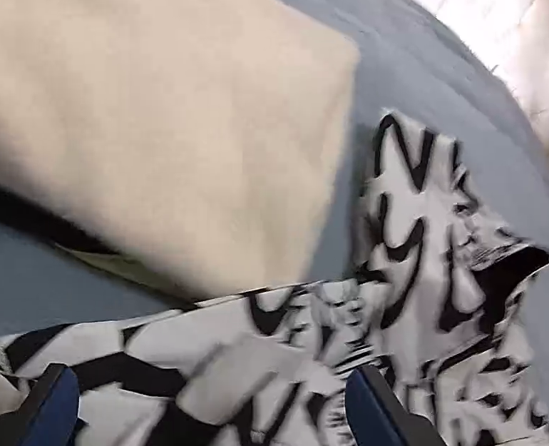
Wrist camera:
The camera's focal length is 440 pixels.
(1) Assess if pixel (82, 71) is at a larger distance from the camera than pixel (521, 185). Yes or no?
Solution: no
(2) Give me the difference in range between pixel (340, 186) and pixel (123, 98), the first being farther. A rough figure will do.
Solution: Just about 7 inches.
(3) When you look at this picture and think about how far things are from the camera, which would you say is nearer, pixel (401, 329) or the folded cream fleece near (131, 88)?
Solution: That's the folded cream fleece near (131, 88).
(4) In this picture, how far from the camera is pixel (485, 173)? A rough figure will do.
Solution: Maybe 25 inches.
(5) please estimate depth for pixel (132, 135)
A rough figure will do.
Solution: Estimated at 8 inches.
(6) Between the folded cream fleece near (131, 88) and pixel (132, 135), how far is it? A rough figure will do.
Solution: It comes to 1 inch.
(7) Taking depth into account, what's the distance between pixel (82, 71) and pixel (485, 173)? A rough figure will do.
Solution: Around 24 inches, point to point.
